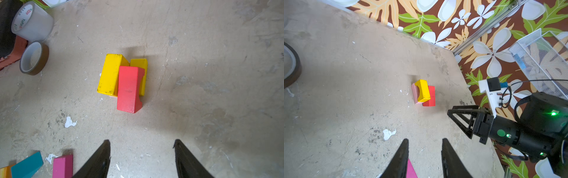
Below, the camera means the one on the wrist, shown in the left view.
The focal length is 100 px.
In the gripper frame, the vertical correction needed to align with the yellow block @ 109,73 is 4.0 cm up.
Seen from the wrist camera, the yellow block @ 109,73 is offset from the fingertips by 4.4 cm to the left.
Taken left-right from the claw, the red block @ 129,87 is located 1.6 cm to the left.
